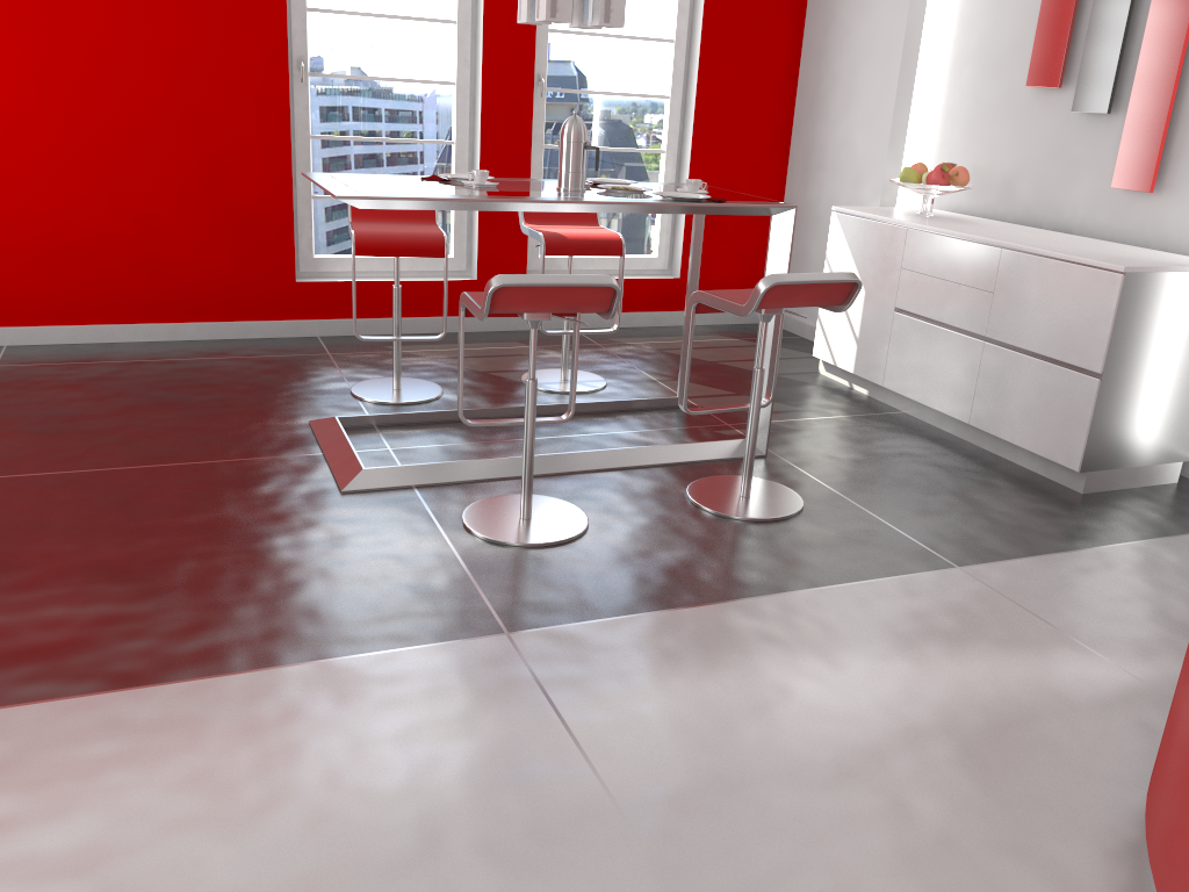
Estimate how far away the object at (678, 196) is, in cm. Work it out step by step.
Edge pixels: (654, 194), (711, 196)
Physical size ≈ 21.1 cm
Apparent size = √((711 − 654)² + (196 − 194)²) = 57 px
Focal length ≈ 1030 px
Distance = focal length × physical size / apparent size = 1030 × 21.1 / 57 = 381.3 cm
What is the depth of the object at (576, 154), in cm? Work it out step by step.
Edge pixels: (575, 112), (571, 197)
Physical size ≈ 31.9 cm
Apparent size = √((575 − 571)² + (197 − 112)²) = 85 px
Distance = focal length × physical size / apparent size = 1030 × 31.9 / 85 = 386.6 cm
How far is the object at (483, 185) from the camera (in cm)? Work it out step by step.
Edge pixels: (463, 185), (498, 185)
Physical size ≈ 13.1 cm
Apparent size = 498 − 463 = 35 px
Distance = focal length × physical size / apparent size = 1030 × 13.1 / 35 = 385.5 cm
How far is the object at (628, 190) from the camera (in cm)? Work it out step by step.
Edge pixels: (599, 190), (651, 190)
Physical size ≈ 19.9 cm
Apparent size = 651 − 599 = 52 px
Distance = focal length × physical size / apparent size = 1030 × 19.9 / 52 = 394.2 cm
